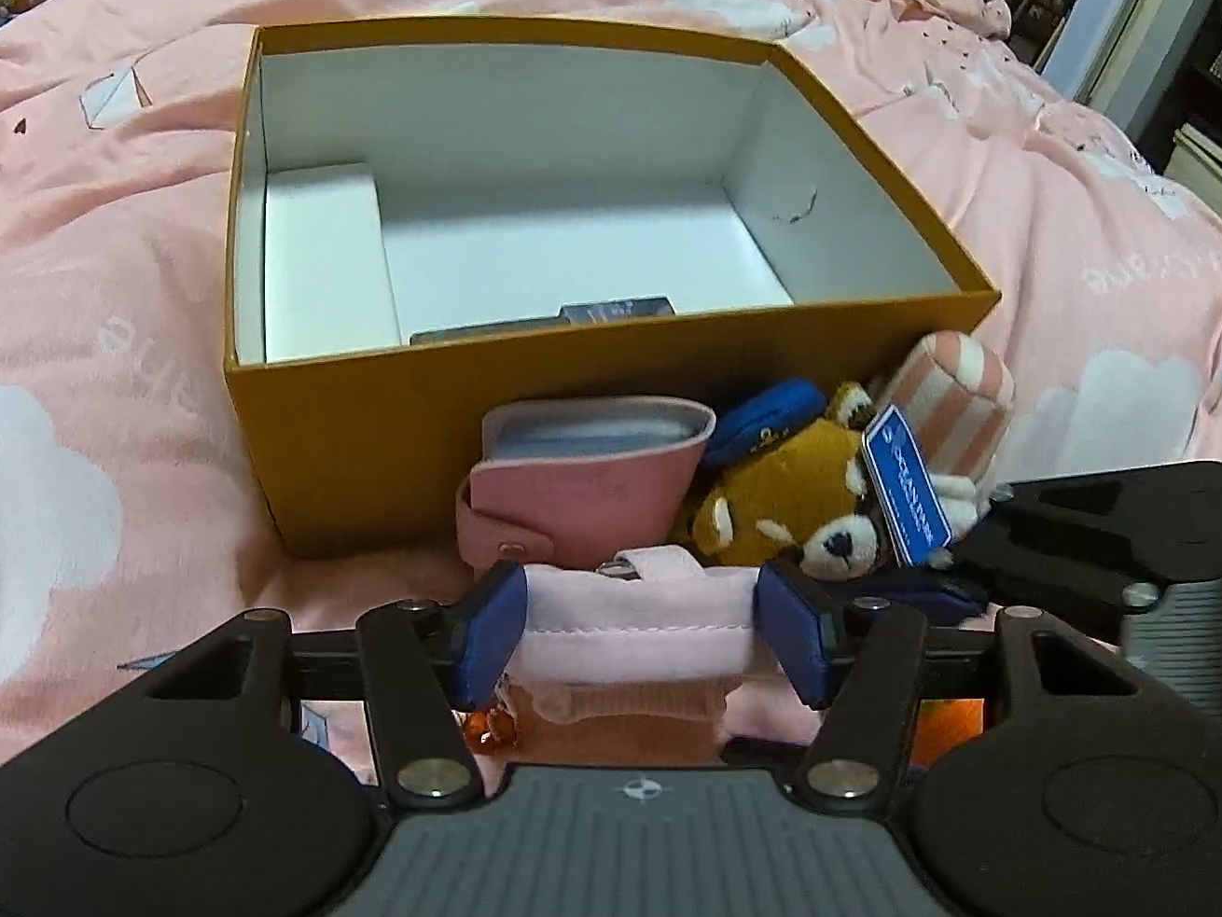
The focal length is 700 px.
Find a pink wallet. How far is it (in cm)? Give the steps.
Pixel: (573, 482)
Endpoints: (462, 485), (691, 481)
Span in pixels = √((691 − 462)² + (485 − 481)²) = 229 px
True span ≈ 7.1 cm
Depth = focal length × true span ÷ span in pixels = 700 × 7.1 ÷ 229 = 21.7 cm
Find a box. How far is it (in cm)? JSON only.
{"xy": [428, 174], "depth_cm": 36.0}
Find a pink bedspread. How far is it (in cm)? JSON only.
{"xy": [76, 507], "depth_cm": 13.5}
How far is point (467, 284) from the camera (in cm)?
33.8
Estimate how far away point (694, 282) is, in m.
0.39
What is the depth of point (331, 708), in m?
0.20
